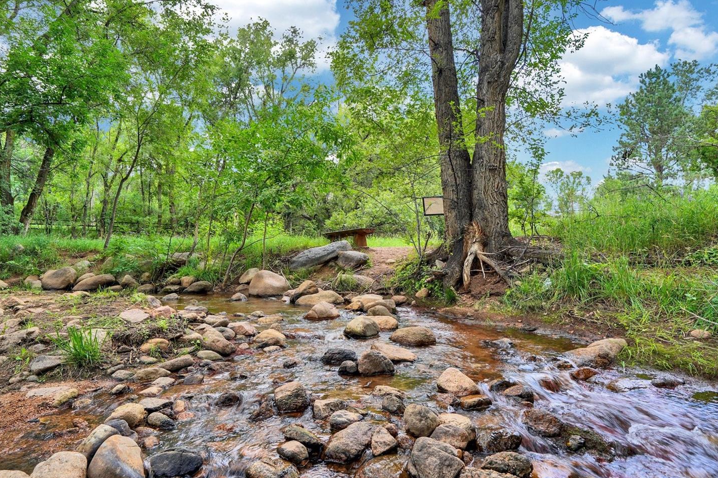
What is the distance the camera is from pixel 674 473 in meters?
1.93

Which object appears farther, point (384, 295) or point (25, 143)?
point (25, 143)

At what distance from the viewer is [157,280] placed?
31.4 ft

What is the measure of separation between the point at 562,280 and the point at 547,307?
46 centimetres

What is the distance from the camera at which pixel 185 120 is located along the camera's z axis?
45.7 feet

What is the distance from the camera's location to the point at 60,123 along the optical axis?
18.3 feet

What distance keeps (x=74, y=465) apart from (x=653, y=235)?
6714mm

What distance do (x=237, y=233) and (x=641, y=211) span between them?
8.89m

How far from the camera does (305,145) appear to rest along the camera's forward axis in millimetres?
8450

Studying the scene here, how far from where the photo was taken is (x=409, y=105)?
6838 mm

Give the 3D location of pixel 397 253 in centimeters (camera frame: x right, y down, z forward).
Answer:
(124, 45, 1101)

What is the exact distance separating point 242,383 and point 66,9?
1388 centimetres

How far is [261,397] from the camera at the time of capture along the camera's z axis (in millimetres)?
2804

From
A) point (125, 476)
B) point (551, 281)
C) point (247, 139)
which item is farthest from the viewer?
point (247, 139)

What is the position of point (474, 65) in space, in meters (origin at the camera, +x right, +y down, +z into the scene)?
(2.52, -3.84, 7.41)

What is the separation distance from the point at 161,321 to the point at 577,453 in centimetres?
449

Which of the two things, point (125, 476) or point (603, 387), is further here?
point (603, 387)

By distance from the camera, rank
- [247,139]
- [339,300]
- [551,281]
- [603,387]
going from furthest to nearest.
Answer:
[247,139] > [339,300] > [551,281] > [603,387]

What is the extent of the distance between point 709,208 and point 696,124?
1681 cm

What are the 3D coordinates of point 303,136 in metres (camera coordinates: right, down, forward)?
(-1.45, -2.65, 8.57)

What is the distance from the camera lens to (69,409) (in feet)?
8.50

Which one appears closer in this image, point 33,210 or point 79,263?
point 79,263

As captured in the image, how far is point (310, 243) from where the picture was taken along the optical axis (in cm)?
1167
